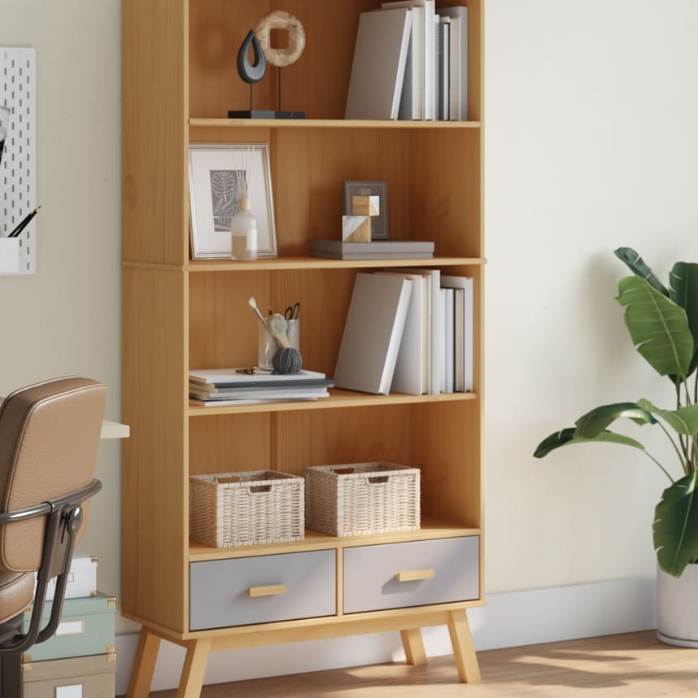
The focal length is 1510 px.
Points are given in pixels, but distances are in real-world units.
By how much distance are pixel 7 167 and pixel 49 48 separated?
0.34 m

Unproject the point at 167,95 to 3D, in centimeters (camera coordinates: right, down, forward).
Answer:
(-47, -65, 390)

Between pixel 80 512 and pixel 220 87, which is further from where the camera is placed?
pixel 220 87

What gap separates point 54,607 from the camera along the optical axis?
3219 millimetres

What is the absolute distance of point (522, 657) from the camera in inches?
184

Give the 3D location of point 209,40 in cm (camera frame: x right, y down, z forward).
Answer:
(-39, -86, 421)

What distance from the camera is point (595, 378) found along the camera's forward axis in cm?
490

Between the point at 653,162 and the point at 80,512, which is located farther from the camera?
the point at 653,162

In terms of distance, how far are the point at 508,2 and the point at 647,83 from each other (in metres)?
0.58

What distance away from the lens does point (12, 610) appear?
310 cm

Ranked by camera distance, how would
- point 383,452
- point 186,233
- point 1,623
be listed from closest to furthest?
point 1,623 < point 186,233 < point 383,452

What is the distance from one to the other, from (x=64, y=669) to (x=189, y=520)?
509mm

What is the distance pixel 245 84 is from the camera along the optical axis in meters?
4.29

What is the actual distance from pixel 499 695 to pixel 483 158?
1504mm

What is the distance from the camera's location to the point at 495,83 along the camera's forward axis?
15.2 feet

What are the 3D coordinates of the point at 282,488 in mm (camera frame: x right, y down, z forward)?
(-180, 379, 4114)

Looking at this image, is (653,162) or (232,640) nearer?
(232,640)

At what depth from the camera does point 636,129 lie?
16.1 feet

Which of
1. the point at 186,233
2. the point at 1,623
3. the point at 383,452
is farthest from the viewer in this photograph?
the point at 383,452

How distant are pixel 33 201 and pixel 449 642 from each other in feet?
6.11

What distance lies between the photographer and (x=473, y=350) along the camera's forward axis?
430 centimetres

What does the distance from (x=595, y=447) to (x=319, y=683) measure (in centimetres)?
122

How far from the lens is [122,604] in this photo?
4261 millimetres
